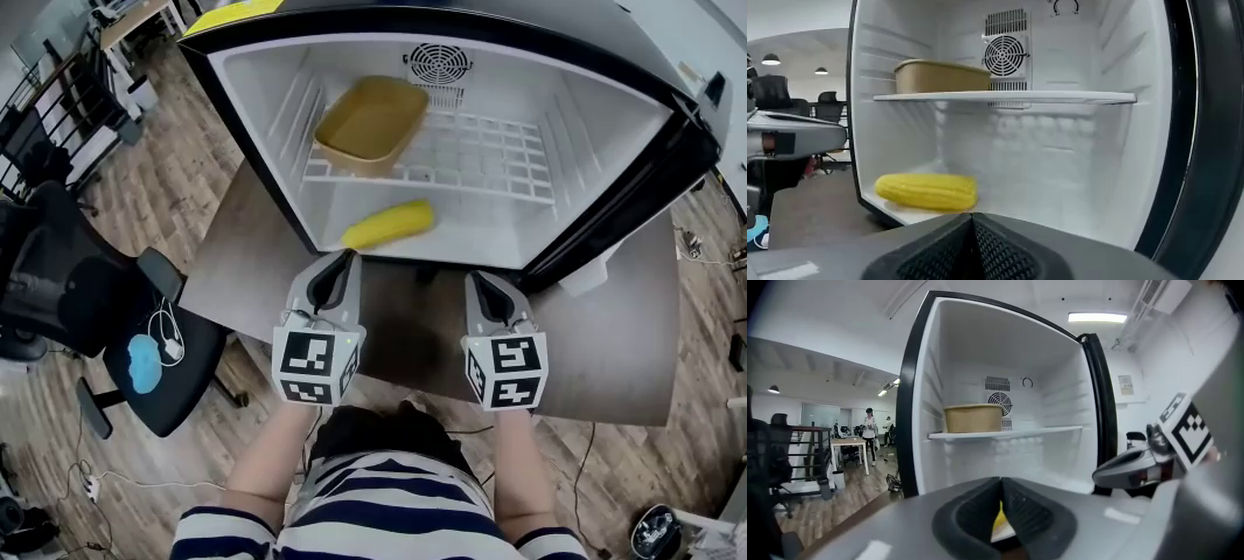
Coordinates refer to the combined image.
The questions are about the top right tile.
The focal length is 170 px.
- the corn seen at (926, 190) width estimate: 5.2 cm
- the corn seen at (926, 190) depth value: 23.0 cm
